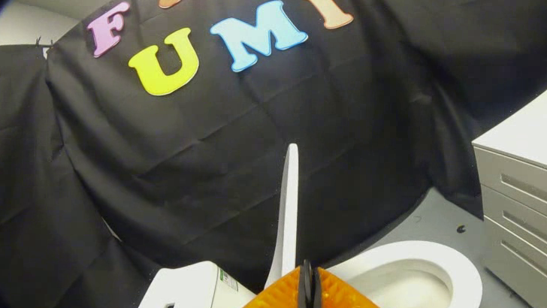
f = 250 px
the spot at pixel x=439, y=128/the spot at pixel x=153, y=296 closer to camera = the spot at pixel x=153, y=296
the white bowl at x=420, y=284 depth estimate = 38.7 centimeters
the spot at pixel x=312, y=49 distance to camera = 103.0 centimeters
camera proximity the spot at pixel x=242, y=179 vs the spot at pixel x=487, y=180 = the spot at pixel x=487, y=180
